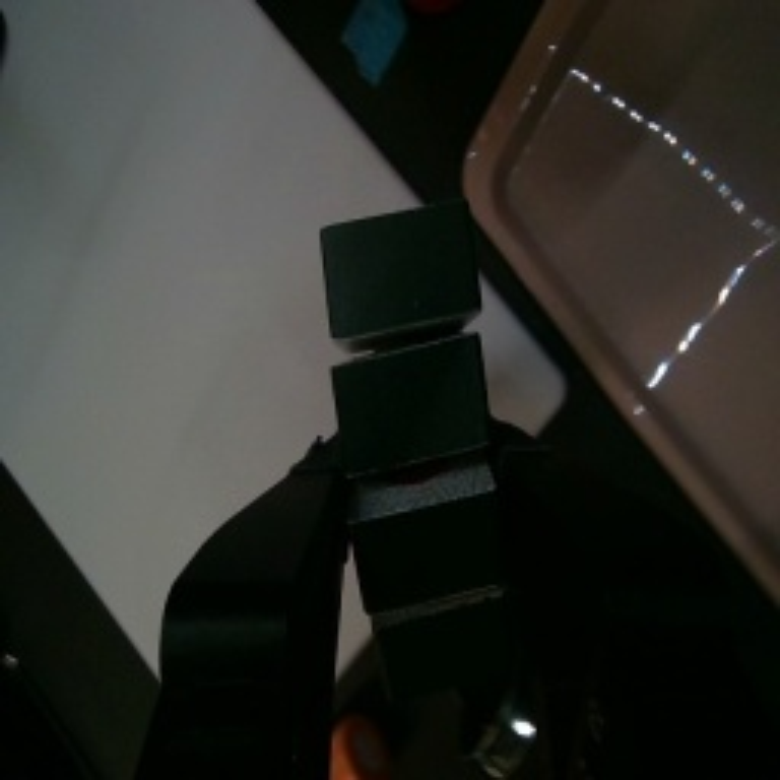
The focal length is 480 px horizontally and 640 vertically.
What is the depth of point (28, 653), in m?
0.328
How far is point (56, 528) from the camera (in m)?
0.324
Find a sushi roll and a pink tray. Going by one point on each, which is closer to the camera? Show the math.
Sushi roll: at (406, 364), depth: about 10.0 cm
Pink tray: at (653, 290), depth: about 20.4 cm
Comparison: 10.0 < 20.4
Closer: sushi roll
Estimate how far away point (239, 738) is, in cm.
6.6
